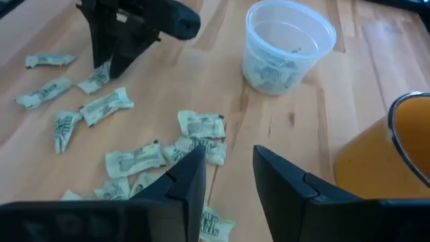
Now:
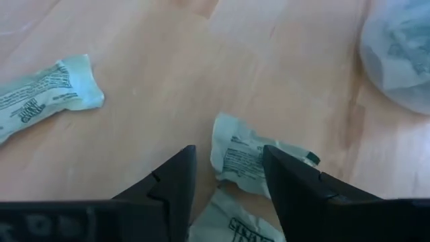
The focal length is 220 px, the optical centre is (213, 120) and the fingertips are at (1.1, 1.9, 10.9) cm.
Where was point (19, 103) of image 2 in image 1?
[102, 107]
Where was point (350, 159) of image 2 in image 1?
[242, 116]
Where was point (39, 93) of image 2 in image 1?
[109, 102]
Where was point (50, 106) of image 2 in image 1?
[114, 107]
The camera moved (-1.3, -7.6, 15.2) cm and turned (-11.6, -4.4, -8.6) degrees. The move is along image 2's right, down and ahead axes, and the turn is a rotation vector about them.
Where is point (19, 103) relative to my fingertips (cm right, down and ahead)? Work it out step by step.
Same point in image 1: (102, 107)
Lens distortion: small
With the camera's turn undone = (102, 107) rotated by (11.6, 4.4, 8.6) degrees = (125, 47)
Disparity in x = 125 - 19 = 106 px
Pixels from centre = 125 - 213 = -88 px
Depth = (focal length * move right - pixels from centre * move ahead) / disparity = (220 * (-1.3) - (-88) * 15.2) / 106 = (-286 - (-1337.6)) / 106 = 1051.6 / 106 = 9.9 cm
Right of the camera ≈ -8.9 cm
Down from the camera ≈ -0.7 cm
From the fingertips = (right, down, depth) - fingertips = (-8.9, -0.7, 9.9) - (1.1, 1.9, 10.9) = (-10.0, -2.6, -1.0) cm
Would the fingertips close on that exact spot? no
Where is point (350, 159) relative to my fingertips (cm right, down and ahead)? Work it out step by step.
Same point in image 1: (242, 116)
Lens distortion: small
With the camera's turn undone = (242, 116) rotated by (11.6, 4.4, 8.6) degrees = (264, 76)
Disparity in x = 264 - 350 = -86 px
Pixels from centre = 264 - 213 = 51 px
Depth = (focal length * move right - pixels from centre * move ahead) / disparity = (220 * (-1.3) - 51 * 15.2) / (-86) = (-286 - 775.2) / (-86) = -1061.2 / (-86) = 12.3 cm
Right of the camera = (x - centre x) * depth / focal length = (350 - 213) * 12.3 / 220 = 7.7 cm
Down from the camera = (y - centre y) * depth / focal length = (159 - 120) * 12.3 / 220 = 2.2 cm
From the fingertips = (right, down, depth) - fingertips = (7.7, 2.2, 12.3) - (1.1, 1.9, 10.9) = (6.6, 0.3, 1.4) cm
Would the fingertips close on that exact spot? no
